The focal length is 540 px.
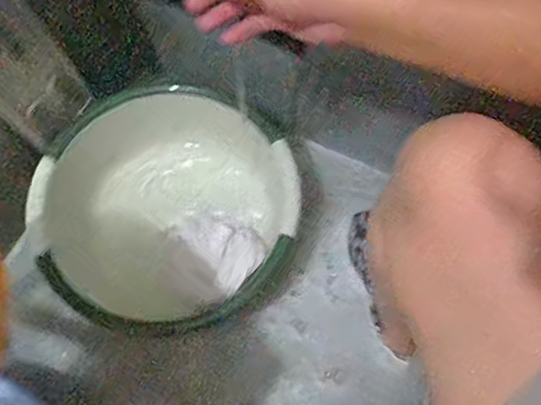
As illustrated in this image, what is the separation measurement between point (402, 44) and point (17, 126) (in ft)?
1.808

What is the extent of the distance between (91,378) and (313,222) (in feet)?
1.302

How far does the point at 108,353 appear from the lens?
30.93 inches

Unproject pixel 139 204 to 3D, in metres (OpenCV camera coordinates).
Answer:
(-0.213, 0.004, 0.873)

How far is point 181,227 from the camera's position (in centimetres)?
82.5

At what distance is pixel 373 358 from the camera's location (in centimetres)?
76.1

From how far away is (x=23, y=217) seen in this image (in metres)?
0.752

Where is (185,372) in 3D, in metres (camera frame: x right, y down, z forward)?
(-0.121, 0.241, 0.762)

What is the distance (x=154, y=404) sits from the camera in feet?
2.457

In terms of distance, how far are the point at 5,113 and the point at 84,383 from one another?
0.390 m

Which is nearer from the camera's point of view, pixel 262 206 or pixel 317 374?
pixel 317 374

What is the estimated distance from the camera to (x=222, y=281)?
757mm

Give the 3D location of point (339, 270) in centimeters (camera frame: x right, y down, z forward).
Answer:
(10.3, 10.1, 80.4)

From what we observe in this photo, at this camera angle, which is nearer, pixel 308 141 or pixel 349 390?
pixel 349 390

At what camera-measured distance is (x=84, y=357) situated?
30.76 inches

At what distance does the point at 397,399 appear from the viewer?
734 millimetres

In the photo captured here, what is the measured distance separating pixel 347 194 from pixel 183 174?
0.896 feet

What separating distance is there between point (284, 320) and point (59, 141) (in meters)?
0.421

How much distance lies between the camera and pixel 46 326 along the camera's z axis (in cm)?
78.7

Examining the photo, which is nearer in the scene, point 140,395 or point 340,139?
point 140,395

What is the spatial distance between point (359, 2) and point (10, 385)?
1.982 ft
